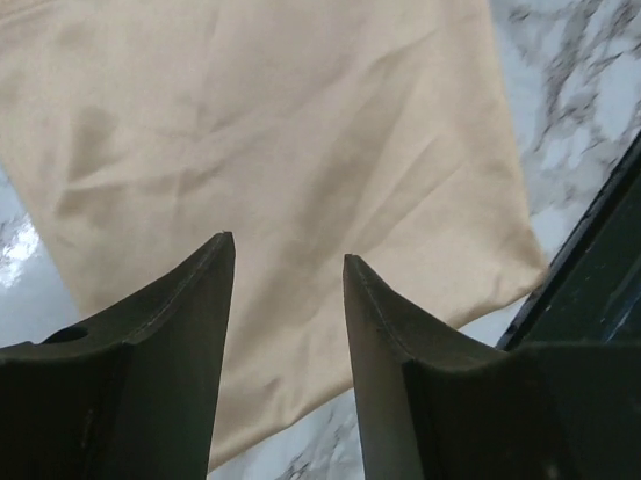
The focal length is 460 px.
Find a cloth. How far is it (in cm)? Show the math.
Location: (285, 86)
Edges: (49, 248), (487, 4)
Span in pixels = sqrt((487 - 49)^2 + (248 - 4)^2) = 501 px
Actual span: about 25.8 cm
Depth = focal length * actual span / span in pixels = 460 * 25.8 / 501 = 23.7 cm
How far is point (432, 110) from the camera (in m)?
0.25
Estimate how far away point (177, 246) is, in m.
0.23
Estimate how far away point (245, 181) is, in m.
0.23
